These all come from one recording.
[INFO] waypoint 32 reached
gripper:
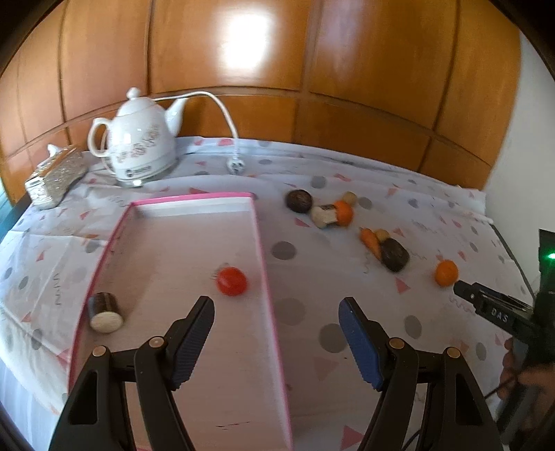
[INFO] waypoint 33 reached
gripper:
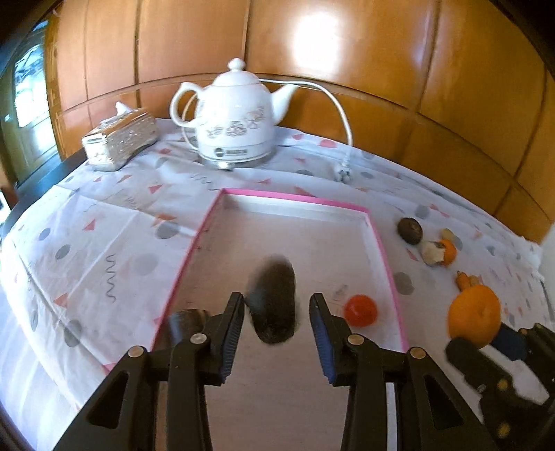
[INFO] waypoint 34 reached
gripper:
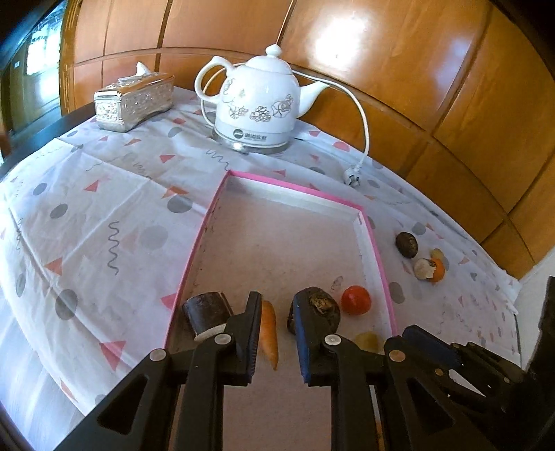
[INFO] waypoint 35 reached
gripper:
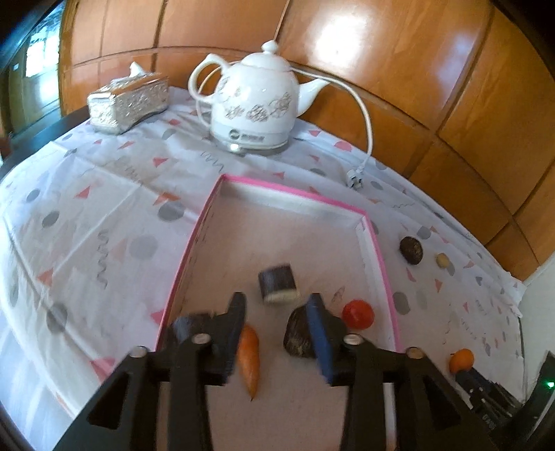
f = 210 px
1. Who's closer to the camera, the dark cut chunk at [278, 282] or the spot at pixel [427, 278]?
dark cut chunk at [278, 282]
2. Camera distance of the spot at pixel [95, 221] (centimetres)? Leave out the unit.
18
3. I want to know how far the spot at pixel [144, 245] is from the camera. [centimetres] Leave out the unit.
18
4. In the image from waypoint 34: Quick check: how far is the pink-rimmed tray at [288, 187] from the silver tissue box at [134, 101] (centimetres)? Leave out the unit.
36
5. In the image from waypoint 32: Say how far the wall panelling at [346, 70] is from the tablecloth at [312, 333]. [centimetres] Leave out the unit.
52
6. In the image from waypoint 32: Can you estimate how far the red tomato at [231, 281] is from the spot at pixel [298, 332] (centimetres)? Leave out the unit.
8
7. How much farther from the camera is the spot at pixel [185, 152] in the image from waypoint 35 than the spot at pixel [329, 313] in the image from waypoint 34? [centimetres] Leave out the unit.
12
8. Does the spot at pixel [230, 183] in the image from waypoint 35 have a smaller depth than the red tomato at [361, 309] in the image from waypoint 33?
No
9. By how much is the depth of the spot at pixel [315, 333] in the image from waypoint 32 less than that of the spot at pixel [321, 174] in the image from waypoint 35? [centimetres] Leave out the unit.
15
